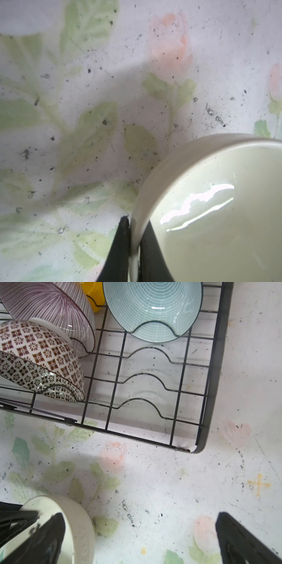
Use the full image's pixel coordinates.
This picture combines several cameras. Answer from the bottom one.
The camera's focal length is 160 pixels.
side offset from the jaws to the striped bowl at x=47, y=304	Left by 13.1 centimeters.
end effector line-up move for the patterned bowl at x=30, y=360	Left by 10.0 centimeters, up by 7.7 centimeters.
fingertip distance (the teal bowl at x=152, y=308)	24.8 centimeters.
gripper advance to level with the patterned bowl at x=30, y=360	9.7 centimeters.
